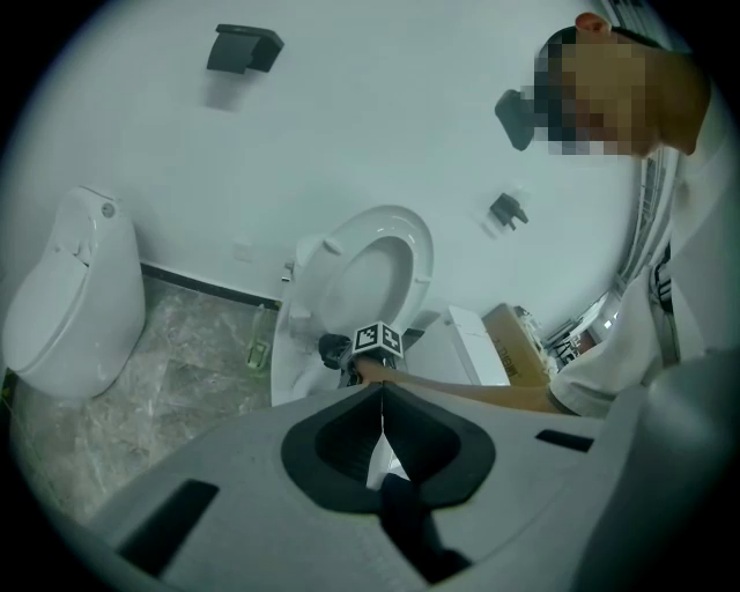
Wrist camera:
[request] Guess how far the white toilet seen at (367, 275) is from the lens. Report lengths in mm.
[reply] about 450 millimeters
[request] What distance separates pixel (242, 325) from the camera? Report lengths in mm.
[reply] about 763 millimeters
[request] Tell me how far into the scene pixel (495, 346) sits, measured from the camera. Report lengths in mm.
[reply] about 1264 millimeters
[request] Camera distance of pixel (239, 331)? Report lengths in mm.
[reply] about 738 millimeters
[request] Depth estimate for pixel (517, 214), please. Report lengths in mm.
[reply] about 640 millimeters
